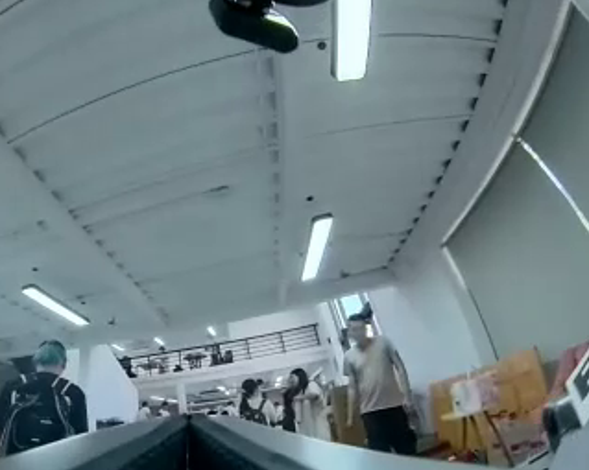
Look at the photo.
### Distance of the point at (x=338, y=196) from the lens? A rough figure will do.
3.0 metres

### Looking at this photo, is the point at (x=246, y=144) farther from the camera than the point at (x=67, y=410)? Answer yes or no.
yes

### The point at (x=67, y=410) to the point at (x=338, y=196), how far? A rough figure will do.
2.8 metres

### Could you check if the point at (x=174, y=172) is closer to the camera than 0.9 metres? Answer yes or no.
no

